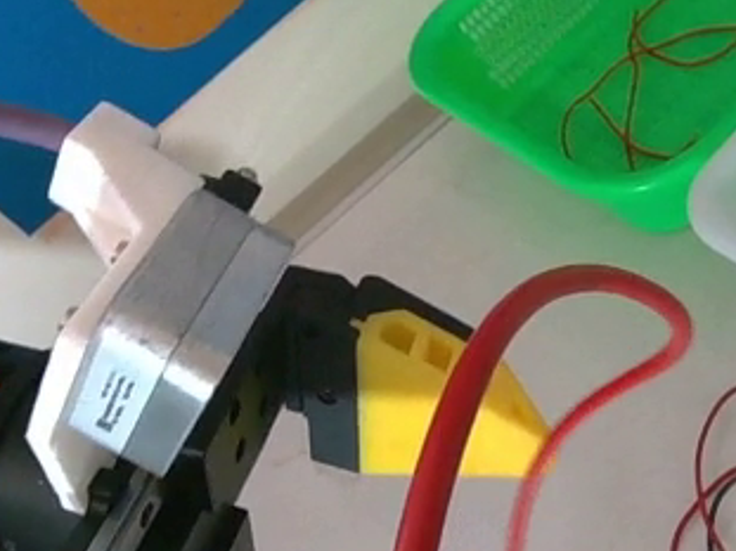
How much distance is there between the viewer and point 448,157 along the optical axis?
73.8 centimetres

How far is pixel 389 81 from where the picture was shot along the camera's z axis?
2.640 ft

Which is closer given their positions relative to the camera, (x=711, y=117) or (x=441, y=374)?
(x=441, y=374)

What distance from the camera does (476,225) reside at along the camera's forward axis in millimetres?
685

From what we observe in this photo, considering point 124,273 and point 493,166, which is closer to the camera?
point 124,273

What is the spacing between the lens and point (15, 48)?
0.633 m

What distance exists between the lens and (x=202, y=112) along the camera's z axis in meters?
0.729

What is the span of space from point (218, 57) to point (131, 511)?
1.812 feet

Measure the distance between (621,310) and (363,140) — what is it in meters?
0.310

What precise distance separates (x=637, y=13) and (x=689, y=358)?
1.011ft

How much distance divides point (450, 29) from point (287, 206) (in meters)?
0.220

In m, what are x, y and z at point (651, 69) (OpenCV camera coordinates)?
(0.210, -0.153, 0.685)

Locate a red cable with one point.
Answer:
(446, 441)

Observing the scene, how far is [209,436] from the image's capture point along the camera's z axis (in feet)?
0.706

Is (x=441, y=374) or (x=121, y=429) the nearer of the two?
(x=121, y=429)

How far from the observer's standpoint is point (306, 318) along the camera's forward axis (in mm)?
248

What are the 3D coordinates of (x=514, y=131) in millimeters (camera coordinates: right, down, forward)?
(92, -91, 585)

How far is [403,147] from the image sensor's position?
77.6 centimetres
